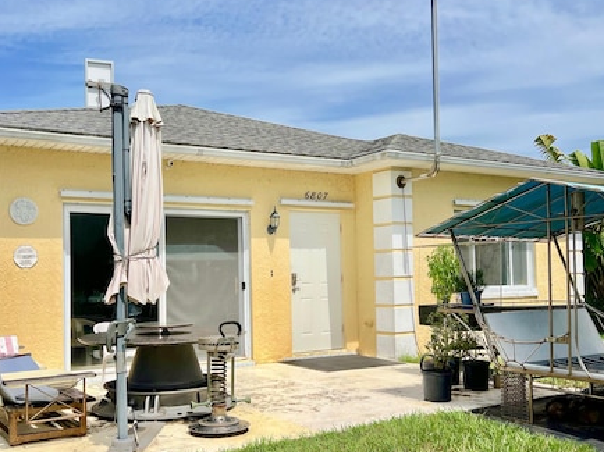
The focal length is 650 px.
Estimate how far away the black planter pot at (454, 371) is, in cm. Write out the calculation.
Edges: (455, 356), (455, 387)
Actual size: about 39.5 cm
Size in pixels = 387 - 356 = 31 px
Depth = focal length * actual size / size in pixels = 650 * 39.5 / 31 = 828.2 cm
